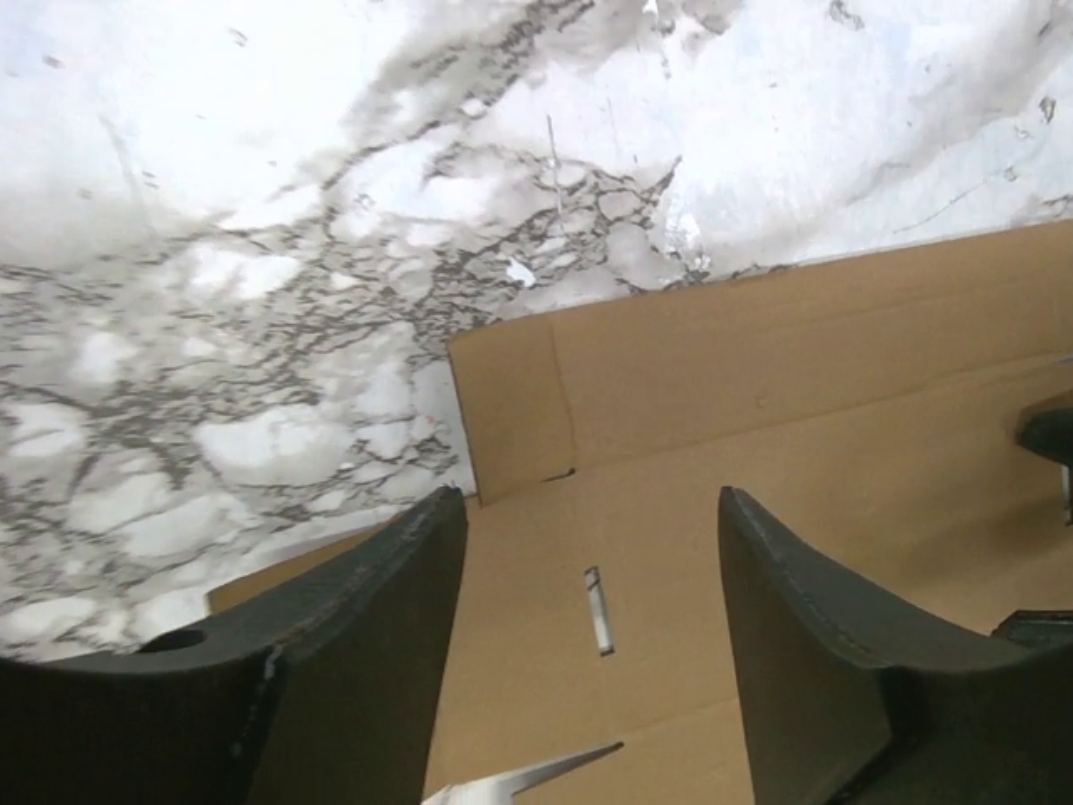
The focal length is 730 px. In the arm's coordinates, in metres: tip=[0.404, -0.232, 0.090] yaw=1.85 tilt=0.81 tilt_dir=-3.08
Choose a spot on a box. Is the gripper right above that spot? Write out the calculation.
Box: at (829, 384)
Where the gripper would land: (546, 453)
Offset right in the image ≈ 0.092 m
Offset up in the image ≈ 0.020 m
Image right, in the arm's axes = (cos(yaw), sin(yaw)) = (cos(1.85), sin(1.85)) = (-0.276, 0.961)
Image up, in the arm's axes = (-sin(yaw), cos(yaw)) = (-0.961, -0.276)
Move = offset right * image right + offset up * image up = 0.092 * (-0.276, 0.961) + 0.020 * (-0.961, -0.276) = (-0.045, 0.083) m
New position = tip + move = (0.404, -0.232) + (-0.045, 0.083) = (0.359, -0.149) m
Distance to move = sqrt((-0.045)^2 + 0.083^2) = 0.094 m
Lined up (within 0.02 m)? 0.094 >= 0.02, so no
